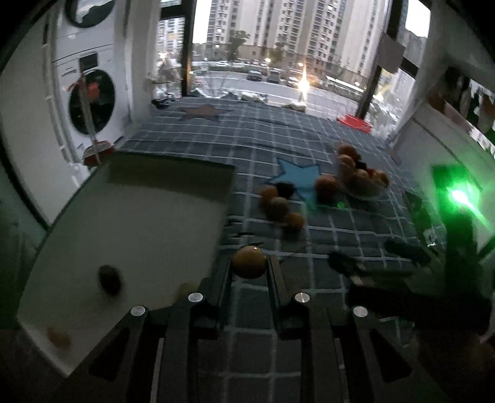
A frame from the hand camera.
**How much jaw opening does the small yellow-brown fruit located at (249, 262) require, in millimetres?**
21 millimetres

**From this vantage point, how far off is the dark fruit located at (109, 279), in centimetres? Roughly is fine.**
13 centimetres

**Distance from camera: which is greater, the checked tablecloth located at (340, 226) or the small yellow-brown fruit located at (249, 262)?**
The checked tablecloth

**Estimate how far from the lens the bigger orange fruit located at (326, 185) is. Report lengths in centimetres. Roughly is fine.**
26 centimetres

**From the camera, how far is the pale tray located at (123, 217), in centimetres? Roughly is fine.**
20 centimetres

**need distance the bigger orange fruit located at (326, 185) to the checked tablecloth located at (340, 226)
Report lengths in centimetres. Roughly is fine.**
6 centimetres

